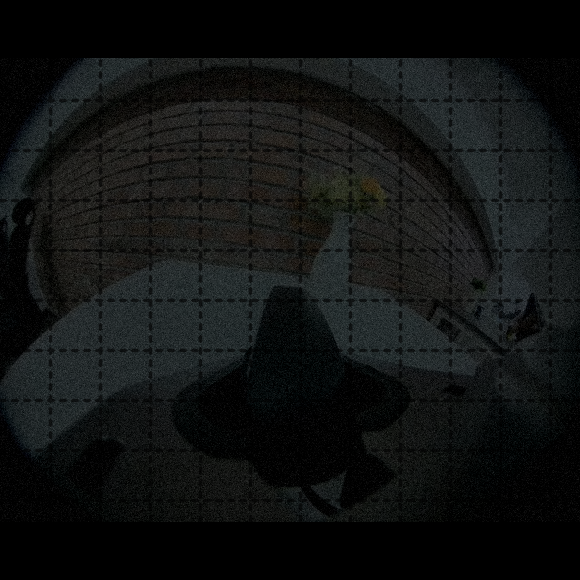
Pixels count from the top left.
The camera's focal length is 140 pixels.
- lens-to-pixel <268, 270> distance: 40.6 cm.
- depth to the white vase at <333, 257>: 31.4 cm.
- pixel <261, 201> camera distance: 32.5 cm.
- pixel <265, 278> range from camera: 35.9 cm.
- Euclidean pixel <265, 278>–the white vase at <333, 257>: 18.1 cm.
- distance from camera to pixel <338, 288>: 34.7 cm.
